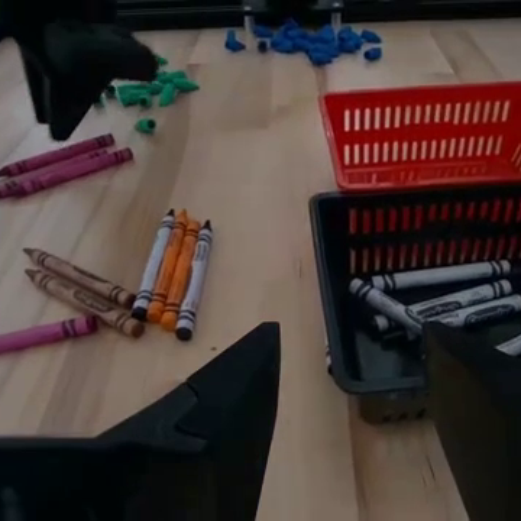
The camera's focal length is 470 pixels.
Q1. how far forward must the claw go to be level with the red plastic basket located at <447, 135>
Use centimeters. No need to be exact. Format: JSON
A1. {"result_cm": 25}

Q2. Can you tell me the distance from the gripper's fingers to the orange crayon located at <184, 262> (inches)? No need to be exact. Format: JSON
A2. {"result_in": 7}

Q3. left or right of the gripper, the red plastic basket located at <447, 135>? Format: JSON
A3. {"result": "right"}

